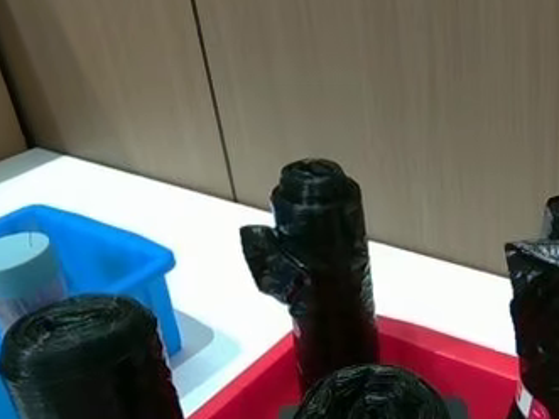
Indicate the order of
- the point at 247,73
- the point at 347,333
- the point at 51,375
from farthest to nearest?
the point at 247,73, the point at 347,333, the point at 51,375

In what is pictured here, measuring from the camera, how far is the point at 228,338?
0.463 m

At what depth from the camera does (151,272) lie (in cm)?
41.9

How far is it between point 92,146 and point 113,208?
0.145m

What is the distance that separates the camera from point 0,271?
422mm

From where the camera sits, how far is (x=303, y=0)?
49.7 cm

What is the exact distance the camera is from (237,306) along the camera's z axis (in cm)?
49.8

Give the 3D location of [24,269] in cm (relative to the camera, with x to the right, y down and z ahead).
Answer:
(-15.5, 3.7, 42.6)

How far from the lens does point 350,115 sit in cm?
51.2

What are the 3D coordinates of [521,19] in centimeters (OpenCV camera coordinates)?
(14.4, -11.4, 38.4)

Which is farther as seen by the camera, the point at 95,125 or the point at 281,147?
the point at 95,125

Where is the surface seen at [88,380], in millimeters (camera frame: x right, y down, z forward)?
(-53, 48, 192)

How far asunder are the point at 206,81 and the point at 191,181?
12.2cm

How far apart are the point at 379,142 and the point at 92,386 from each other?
0.350 meters

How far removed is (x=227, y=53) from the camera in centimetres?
57.9

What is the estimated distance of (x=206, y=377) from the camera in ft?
1.411

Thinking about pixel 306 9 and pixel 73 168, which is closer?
pixel 306 9

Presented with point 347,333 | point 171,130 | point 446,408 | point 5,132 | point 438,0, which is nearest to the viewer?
point 446,408

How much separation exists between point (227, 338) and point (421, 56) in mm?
234

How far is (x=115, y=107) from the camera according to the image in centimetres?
73.6

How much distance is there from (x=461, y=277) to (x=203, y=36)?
0.304 meters

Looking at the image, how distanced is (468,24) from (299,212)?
21.1cm

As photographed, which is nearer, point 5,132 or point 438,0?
point 438,0
